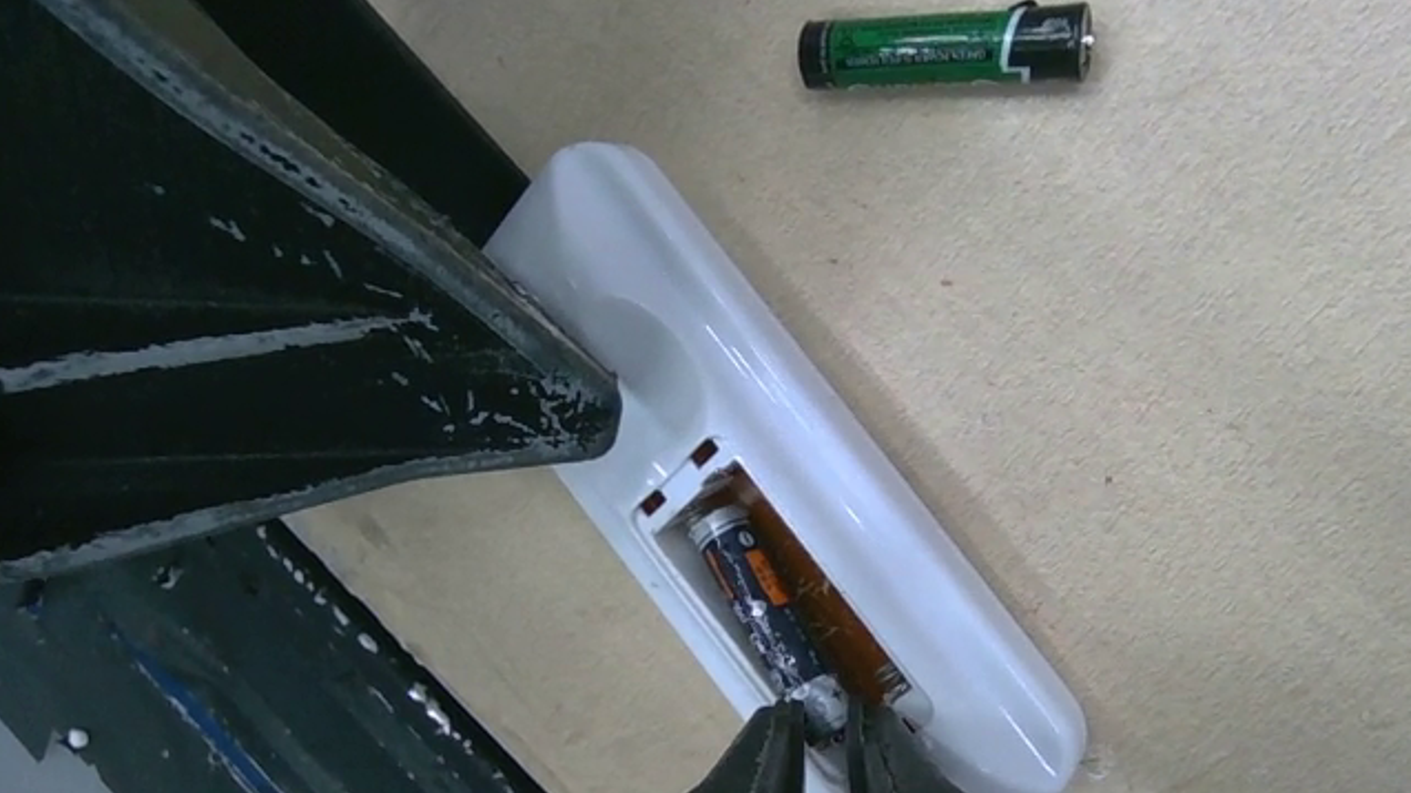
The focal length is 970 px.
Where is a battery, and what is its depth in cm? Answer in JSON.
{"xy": [1020, 45], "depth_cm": 13.3}
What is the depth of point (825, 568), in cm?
15.3
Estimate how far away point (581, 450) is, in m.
0.141
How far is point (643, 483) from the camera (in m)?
0.160
